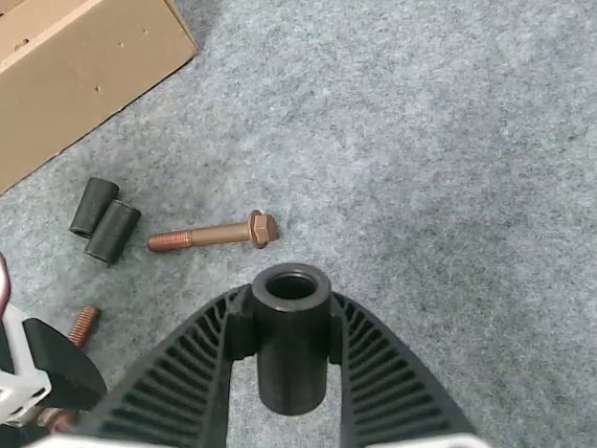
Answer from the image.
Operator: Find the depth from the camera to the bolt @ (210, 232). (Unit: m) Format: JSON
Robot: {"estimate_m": 0.258}
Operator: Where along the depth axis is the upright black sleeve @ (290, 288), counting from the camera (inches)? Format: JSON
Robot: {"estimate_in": 5.2}
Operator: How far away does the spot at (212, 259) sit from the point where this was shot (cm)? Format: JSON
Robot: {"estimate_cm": 26.2}
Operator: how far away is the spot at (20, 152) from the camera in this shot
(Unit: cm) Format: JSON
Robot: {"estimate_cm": 31.3}
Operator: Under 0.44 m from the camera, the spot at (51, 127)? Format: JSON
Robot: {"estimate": true}
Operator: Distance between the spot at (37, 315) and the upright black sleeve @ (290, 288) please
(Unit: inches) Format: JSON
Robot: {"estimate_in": 8.4}
